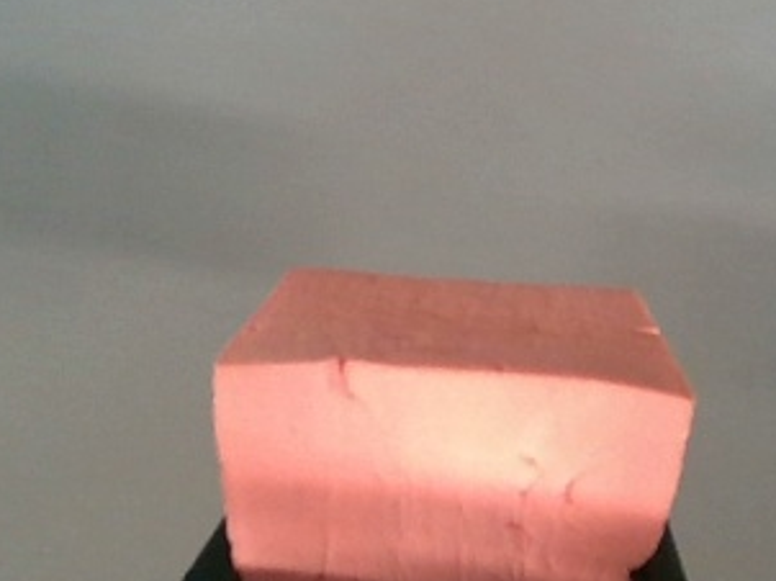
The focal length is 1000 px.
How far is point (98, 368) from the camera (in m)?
0.425
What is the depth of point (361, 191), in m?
0.408
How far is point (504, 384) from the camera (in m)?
0.122
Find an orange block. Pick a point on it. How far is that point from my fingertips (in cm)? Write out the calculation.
Where the fingertips would meet: at (449, 578), depth: about 16.4 cm
Orange block: at (448, 453), depth: about 12.4 cm
Forward = object depth - fingertip depth = 12.4 - 16.4 = -4.0 cm
Right of the fingertips: about 0.2 cm
Down from the fingertips: about -3.1 cm
Distance = sqrt(forward^2 + right^2 + down^2) = sqrt((-4.0)^2 + 0.2^2 + (-3.1)^2) = 5.1 cm
